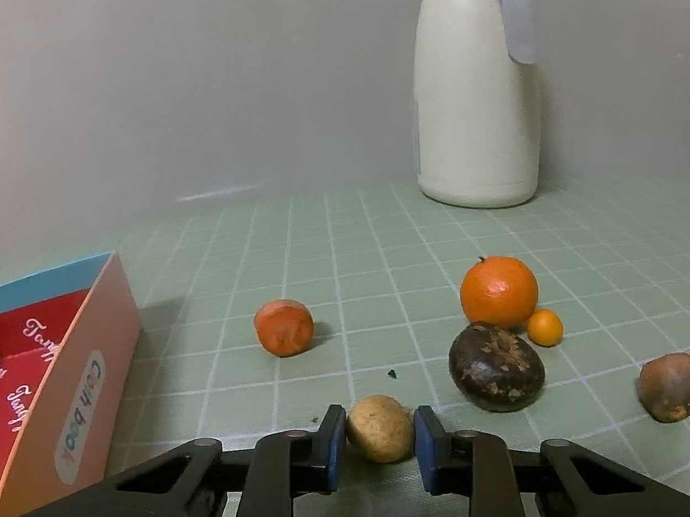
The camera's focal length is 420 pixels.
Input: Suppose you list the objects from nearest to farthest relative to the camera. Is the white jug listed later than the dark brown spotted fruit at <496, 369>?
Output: yes
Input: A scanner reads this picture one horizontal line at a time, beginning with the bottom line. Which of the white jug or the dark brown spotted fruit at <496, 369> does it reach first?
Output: the dark brown spotted fruit
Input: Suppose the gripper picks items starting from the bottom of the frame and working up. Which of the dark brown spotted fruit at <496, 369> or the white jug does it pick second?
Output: the white jug
